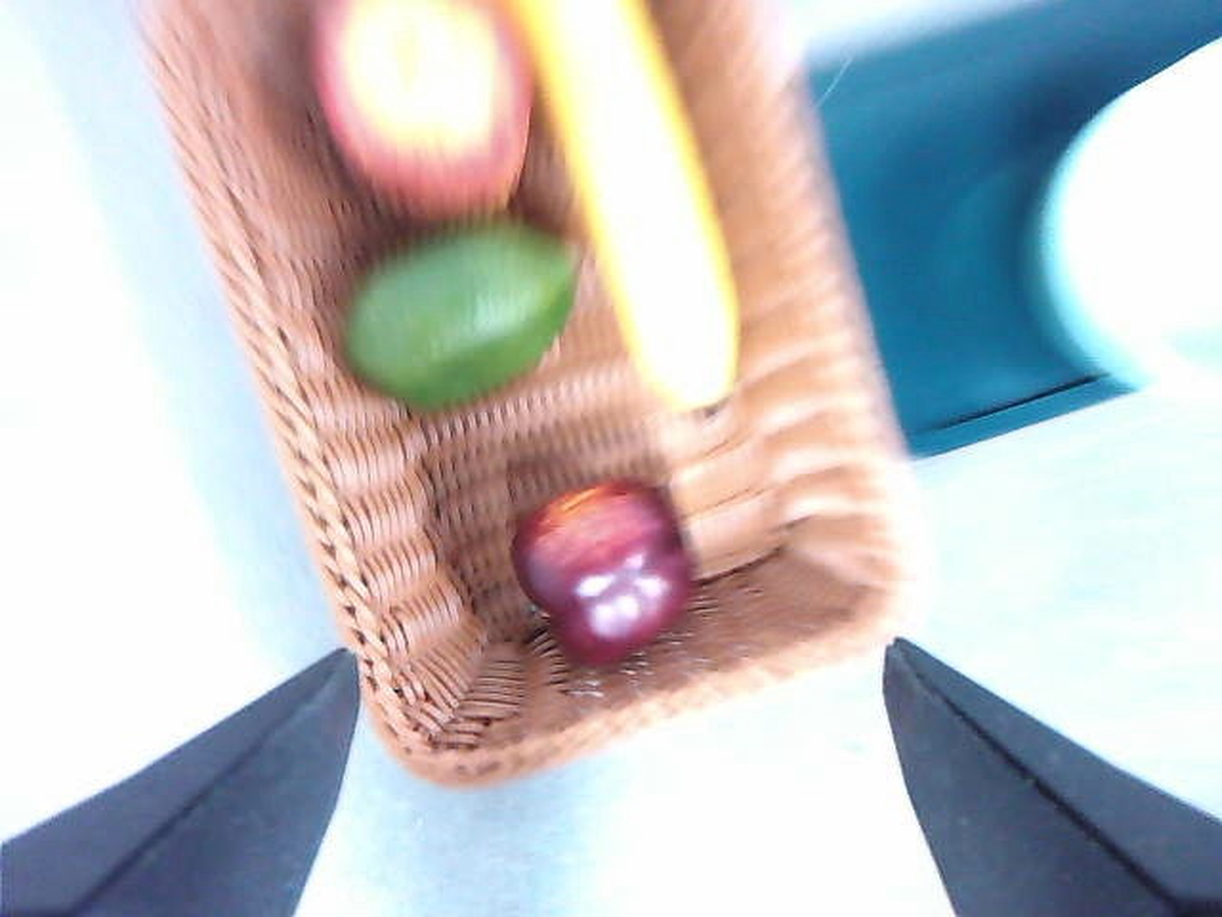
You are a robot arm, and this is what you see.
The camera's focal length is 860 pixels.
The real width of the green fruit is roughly 2.2 inches.
